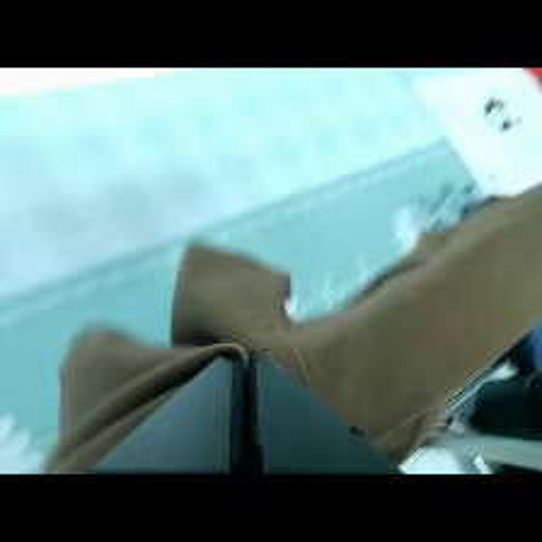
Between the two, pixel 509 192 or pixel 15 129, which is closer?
pixel 15 129

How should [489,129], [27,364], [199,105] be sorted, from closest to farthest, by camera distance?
[27,364] → [199,105] → [489,129]

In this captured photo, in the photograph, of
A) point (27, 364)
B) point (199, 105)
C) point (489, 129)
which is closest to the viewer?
point (27, 364)

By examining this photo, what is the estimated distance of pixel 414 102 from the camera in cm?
87.1

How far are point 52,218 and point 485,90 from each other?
761 millimetres

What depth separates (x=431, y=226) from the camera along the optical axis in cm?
78.8

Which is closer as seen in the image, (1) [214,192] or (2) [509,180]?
(1) [214,192]

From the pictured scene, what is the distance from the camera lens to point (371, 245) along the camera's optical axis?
72.5 centimetres

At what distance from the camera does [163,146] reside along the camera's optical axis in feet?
2.087

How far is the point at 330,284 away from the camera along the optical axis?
0.671 m

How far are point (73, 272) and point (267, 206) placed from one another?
241 mm

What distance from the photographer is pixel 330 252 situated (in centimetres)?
69.0

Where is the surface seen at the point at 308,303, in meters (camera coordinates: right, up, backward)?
(0.062, -0.026, -0.648)

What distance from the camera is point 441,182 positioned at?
0.834 metres

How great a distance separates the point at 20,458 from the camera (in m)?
0.450

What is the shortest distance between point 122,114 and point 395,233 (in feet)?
1.208

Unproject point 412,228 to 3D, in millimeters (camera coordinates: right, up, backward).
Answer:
(212, 69, -771)

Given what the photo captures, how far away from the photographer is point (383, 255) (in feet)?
2.387

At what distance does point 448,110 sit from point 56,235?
2.124ft

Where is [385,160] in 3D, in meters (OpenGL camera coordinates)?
(0.182, 0.164, -0.795)

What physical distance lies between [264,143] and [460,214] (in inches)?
12.44

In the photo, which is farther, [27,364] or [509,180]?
[509,180]

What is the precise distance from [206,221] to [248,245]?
0.172ft
